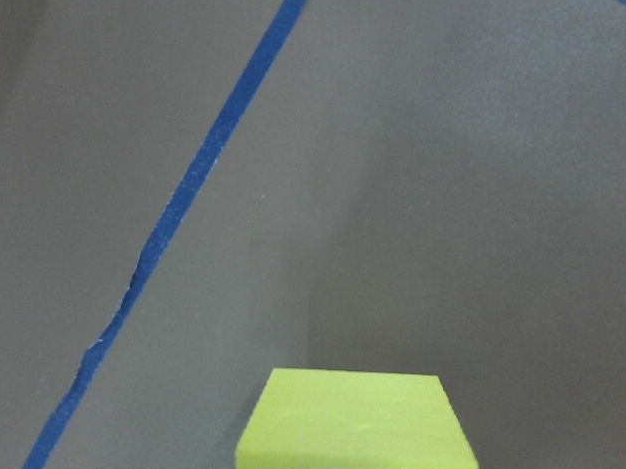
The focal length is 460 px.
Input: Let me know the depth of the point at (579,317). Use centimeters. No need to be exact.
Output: 19 cm
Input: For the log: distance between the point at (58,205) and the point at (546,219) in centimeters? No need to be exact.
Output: 22 cm
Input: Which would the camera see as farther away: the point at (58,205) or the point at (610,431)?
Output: the point at (58,205)
